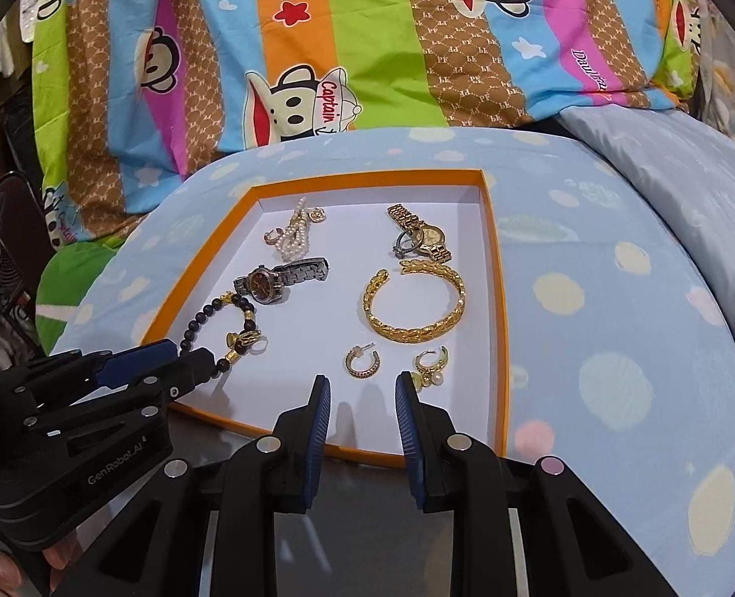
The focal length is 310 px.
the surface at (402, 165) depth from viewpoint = 0.312 meters.
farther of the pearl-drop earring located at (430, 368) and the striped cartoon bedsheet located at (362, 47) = The striped cartoon bedsheet.
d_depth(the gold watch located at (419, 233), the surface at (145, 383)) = 0.115 meters.
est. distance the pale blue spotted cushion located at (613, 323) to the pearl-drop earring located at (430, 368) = 0.119 meters.
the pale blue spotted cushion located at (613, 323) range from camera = 0.144 meters.
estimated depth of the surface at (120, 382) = 0.123 meters.
